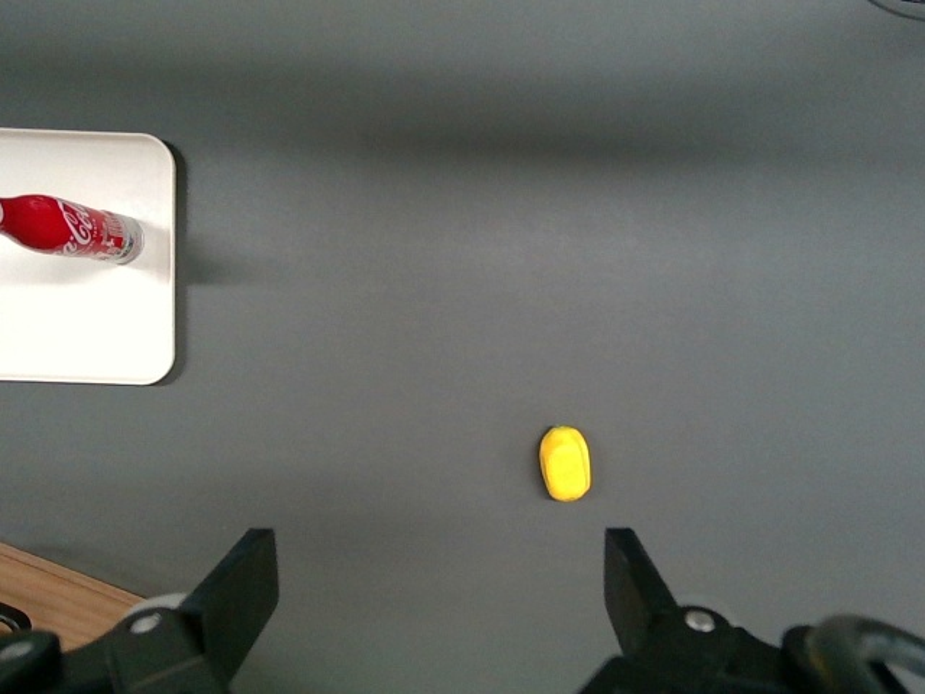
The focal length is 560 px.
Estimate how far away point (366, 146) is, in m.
0.593
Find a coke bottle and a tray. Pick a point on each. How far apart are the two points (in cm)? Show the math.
Coke bottle: pixel (71, 230), depth ≈ 49.1 cm
Tray: pixel (87, 320), depth ≈ 60.0 cm
Offset in the image plane ≈ 9.6 cm
Depth offset = 60.0 - 49.1 = 10.9 cm
Total distance = sqrt(offset in the image plane^2 + depth offset^2) = sqrt(9.6^2 + 10.9^2) = 14.5 cm
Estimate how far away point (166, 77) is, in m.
0.586
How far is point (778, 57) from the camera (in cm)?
59.4
